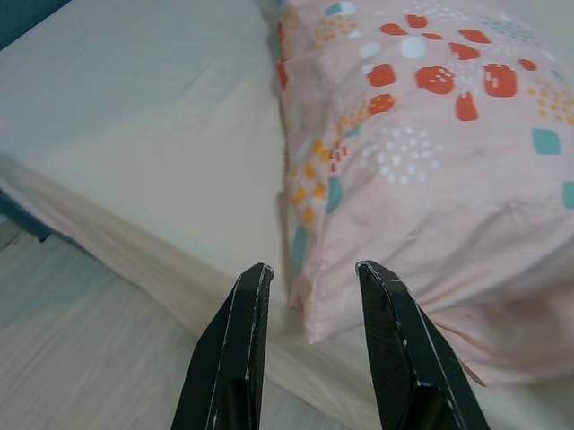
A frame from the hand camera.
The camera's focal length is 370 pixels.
the point at (221, 145) to the point at (410, 370) straight line (cm) = 48
line length the point at (39, 272) to the point at (541, 64) (cm) = 108
Euclidean distance the point at (421, 237) to the point at (70, 292) (cm) = 89
nearer the camera, the point at (541, 64) or the point at (70, 292) = point at (541, 64)
